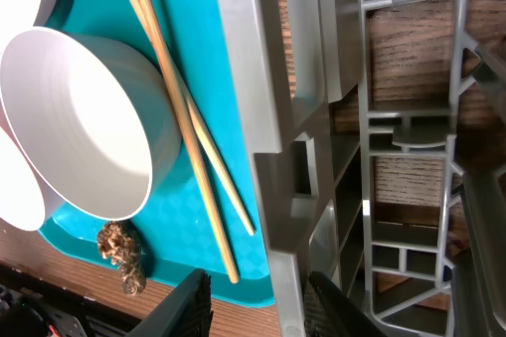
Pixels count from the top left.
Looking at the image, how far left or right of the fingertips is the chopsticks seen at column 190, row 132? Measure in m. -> 0.041 m to the left
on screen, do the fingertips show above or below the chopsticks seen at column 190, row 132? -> below
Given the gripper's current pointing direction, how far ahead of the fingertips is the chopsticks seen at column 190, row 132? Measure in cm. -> 11.8 cm
